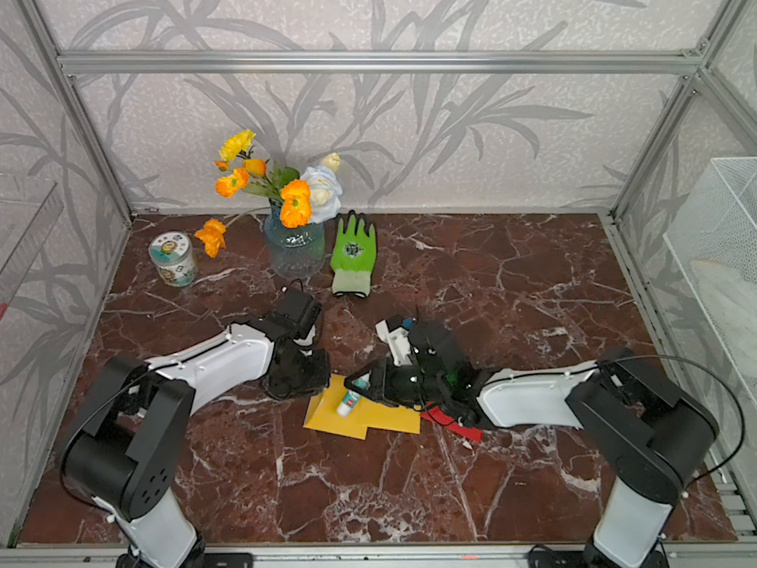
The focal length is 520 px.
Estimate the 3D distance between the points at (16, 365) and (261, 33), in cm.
71.7
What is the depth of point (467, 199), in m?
1.25
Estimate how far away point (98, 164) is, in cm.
111.6
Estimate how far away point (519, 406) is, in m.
0.63
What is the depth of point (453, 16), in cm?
92.3
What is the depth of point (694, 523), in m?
0.81
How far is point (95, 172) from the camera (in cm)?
113.3
